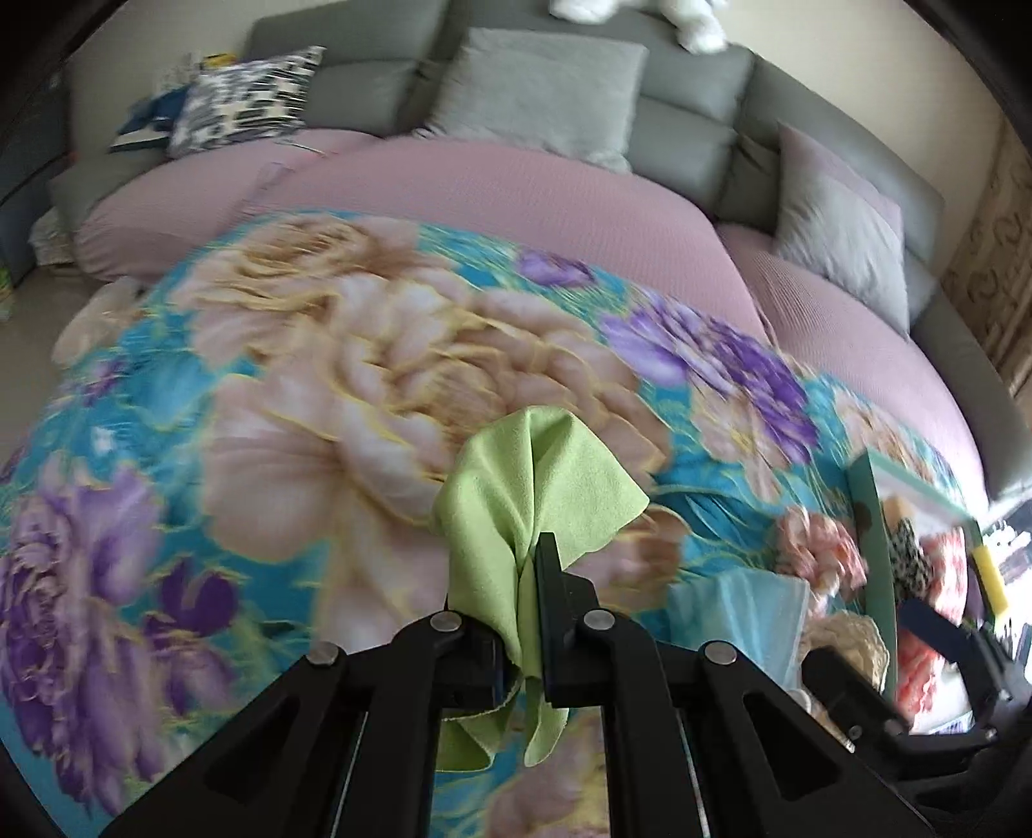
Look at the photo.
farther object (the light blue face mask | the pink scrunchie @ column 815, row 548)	The pink scrunchie
